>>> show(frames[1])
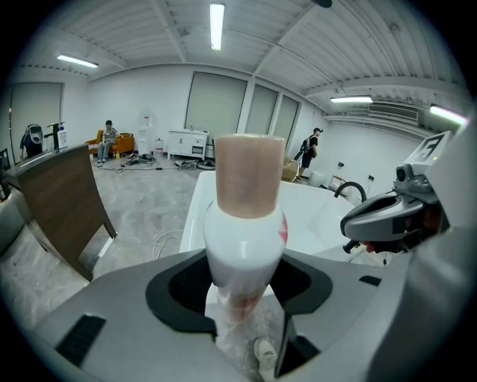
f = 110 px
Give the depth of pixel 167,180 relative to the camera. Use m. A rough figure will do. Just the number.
1.7
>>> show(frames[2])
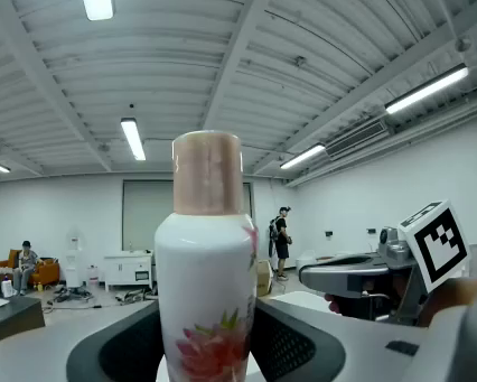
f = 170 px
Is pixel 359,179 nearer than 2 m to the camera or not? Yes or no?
No.
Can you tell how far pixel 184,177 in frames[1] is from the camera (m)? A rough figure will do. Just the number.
1.9
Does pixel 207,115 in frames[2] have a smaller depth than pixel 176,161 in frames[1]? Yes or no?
Yes.
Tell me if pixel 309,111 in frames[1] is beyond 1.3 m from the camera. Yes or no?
Yes.
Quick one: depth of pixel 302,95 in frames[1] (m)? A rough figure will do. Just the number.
2.6
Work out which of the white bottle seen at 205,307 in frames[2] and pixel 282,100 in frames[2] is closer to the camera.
white bottle seen at 205,307 in frames[2]
